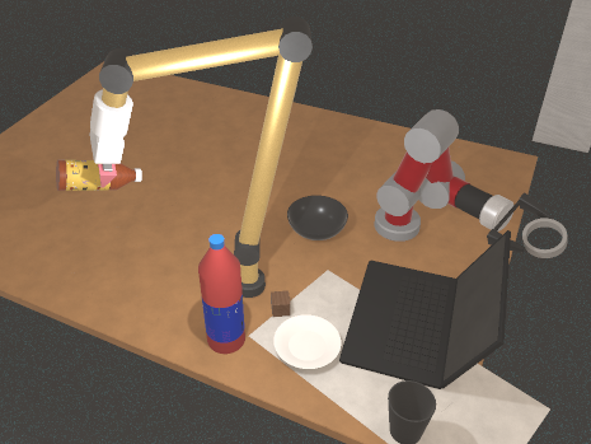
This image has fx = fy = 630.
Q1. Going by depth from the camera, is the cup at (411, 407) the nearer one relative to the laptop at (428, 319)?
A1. yes

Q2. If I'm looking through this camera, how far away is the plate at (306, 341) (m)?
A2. approximately 1.46 m

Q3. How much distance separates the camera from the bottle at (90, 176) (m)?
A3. approximately 1.30 m

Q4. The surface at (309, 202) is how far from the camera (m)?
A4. approximately 1.77 m

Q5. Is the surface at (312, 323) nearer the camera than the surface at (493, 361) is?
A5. yes

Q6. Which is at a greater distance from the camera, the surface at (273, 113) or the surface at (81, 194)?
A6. the surface at (81, 194)

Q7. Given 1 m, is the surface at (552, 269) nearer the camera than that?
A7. no

